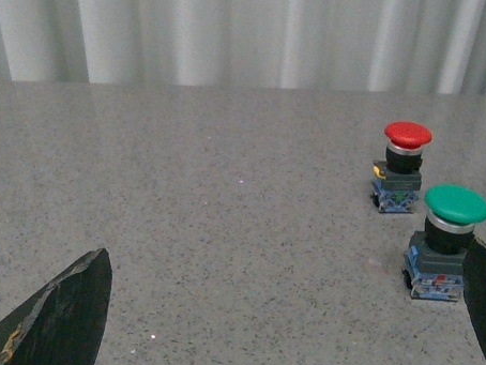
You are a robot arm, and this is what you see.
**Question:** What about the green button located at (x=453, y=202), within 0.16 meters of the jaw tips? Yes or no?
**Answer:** no

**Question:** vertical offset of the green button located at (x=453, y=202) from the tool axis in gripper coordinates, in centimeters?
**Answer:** down: 8 centimeters

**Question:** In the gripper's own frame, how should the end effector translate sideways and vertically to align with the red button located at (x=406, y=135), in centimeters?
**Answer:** right: 13 centimeters and down: 8 centimeters

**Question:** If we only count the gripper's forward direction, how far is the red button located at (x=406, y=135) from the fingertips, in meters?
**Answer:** about 0.24 meters

